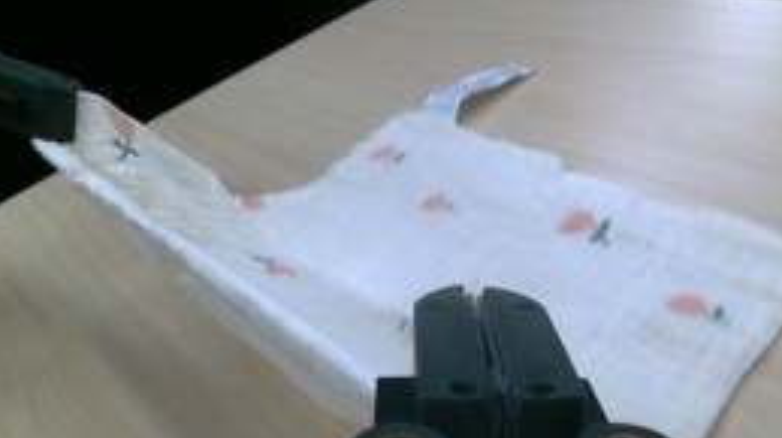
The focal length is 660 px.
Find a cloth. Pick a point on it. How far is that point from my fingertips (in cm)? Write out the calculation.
Where the fingertips would meet: at (467, 339), depth: about 11.2 cm
Cloth: at (671, 285), depth: about 27.6 cm
Ahead = object depth - fingertip depth = 27.6 - 11.2 = 16.4 cm
Right of the fingertips: about 9.9 cm
Down from the fingertips: about -1.3 cm
Straight-line distance = sqrt(ahead^2 + right^2 + down^2) = sqrt(16.4^2 + 9.9^2 + (-1.3)^2) = 19.2 cm
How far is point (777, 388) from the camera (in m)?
0.228
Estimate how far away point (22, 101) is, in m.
0.264
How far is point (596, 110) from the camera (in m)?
0.400
